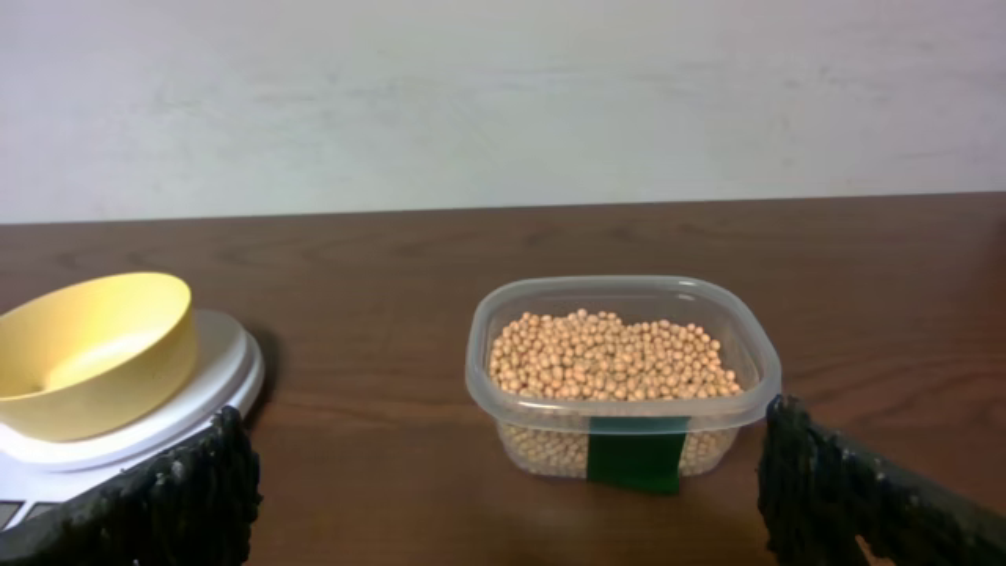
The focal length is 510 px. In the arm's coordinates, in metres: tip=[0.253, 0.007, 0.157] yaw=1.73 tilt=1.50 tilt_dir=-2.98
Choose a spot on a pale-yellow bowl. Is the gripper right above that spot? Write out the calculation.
Pale-yellow bowl: pixel (99, 338)
Going straight down, the gripper lands: below the image
Error right in the image ≈ -0.274 m
Error up in the image ≈ 0.207 m
Image right, in the arm's axes = (cos(yaw), sin(yaw)) = (cos(1.73), sin(1.73)) = (-0.159, 0.987)
Image up, in the arm's axes = (-sin(yaw), cos(yaw)) = (-0.987, -0.159)
Move = error right × image right + error up × image up = -0.274 × (-0.159, 0.987) + 0.207 × (-0.987, -0.159) = (-0.161, -0.303) m
New position = tip + move = (0.253, 0.007) + (-0.161, -0.303) = (0.092, -0.296) m
Distance to move = √((-0.161)² + (-0.303)²) = 0.343 m
Lined up (within 0.02 m)? 0.343 ≥ 0.02, so no
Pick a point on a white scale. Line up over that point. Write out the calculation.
White scale: pixel (51, 470)
Going straight down, the gripper lands: below the image
Error right in the image ≈ -0.253 m
Error up in the image ≈ 0.123 m
Image right, in the arm's axes = (cos(yaw), sin(yaw)) = (cos(1.73), sin(1.73)) = (-0.159, 0.987)
Image up, in the arm's axes = (-sin(yaw), cos(yaw)) = (-0.987, -0.159)
Move = error right × image right + error up × image up = -0.253 × (-0.159, 0.987) + 0.123 × (-0.987, -0.159) = (-0.081, -0.269) m
New position = tip + move = (0.253, 0.007) + (-0.081, -0.269) = (0.172, -0.262) m
Distance to move = √((-0.081)² + (-0.269)²) = 0.281 m
Lined up before moving (within 0.02 m)? 0.281 ≥ 0.02, so no
